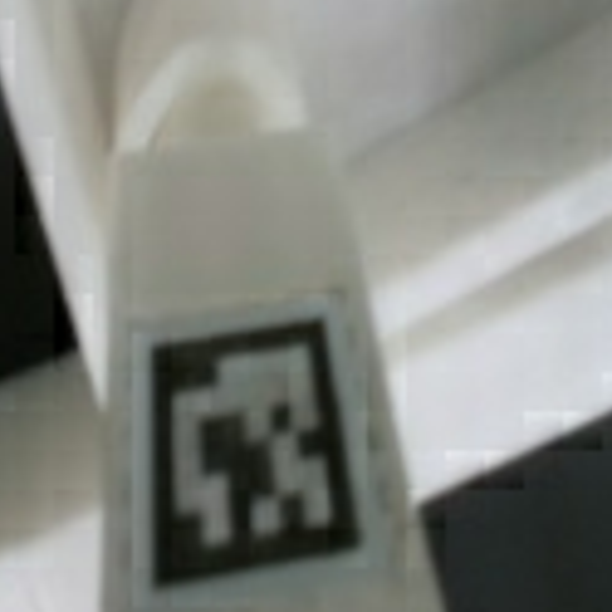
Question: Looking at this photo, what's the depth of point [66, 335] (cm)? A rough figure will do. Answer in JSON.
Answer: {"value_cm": 16}

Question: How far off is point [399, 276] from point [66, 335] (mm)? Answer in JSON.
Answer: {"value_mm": 73}

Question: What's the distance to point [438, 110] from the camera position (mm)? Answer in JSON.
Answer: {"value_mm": 160}

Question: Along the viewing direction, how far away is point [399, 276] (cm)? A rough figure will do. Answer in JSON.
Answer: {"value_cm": 14}

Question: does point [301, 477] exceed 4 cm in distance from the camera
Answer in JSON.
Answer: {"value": true}

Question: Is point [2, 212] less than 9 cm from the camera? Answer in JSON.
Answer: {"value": false}

